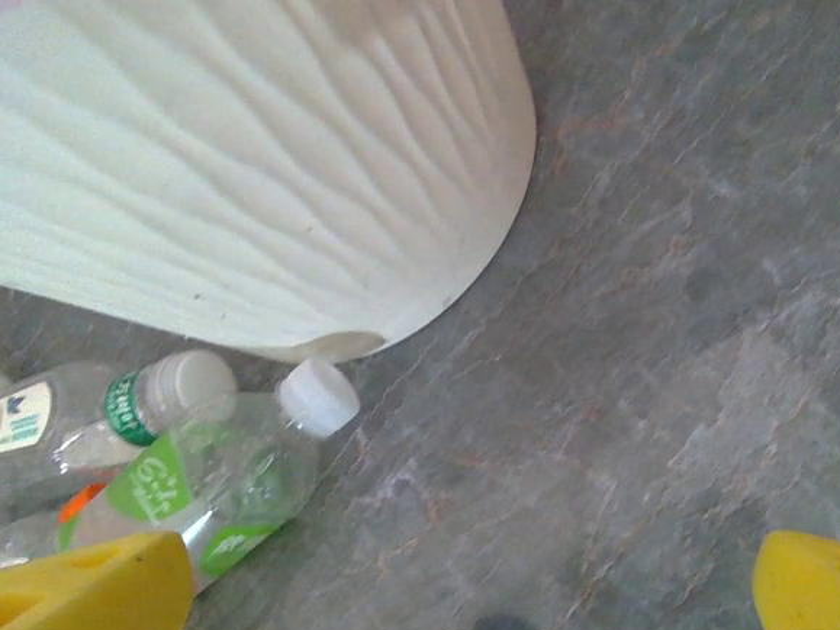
Operator: In which direction, rightward or leftward from the camera, would a sideways sweep of the white label at (x=26, y=407) bring it into contact with the bottle at (x=227, y=475)?
Robot: rightward
Operator: In 'from the camera, the white label at (x=26, y=407) is on the ___ of the bottle at (x=227, y=475)', which option is correct, left or right?
Robot: left
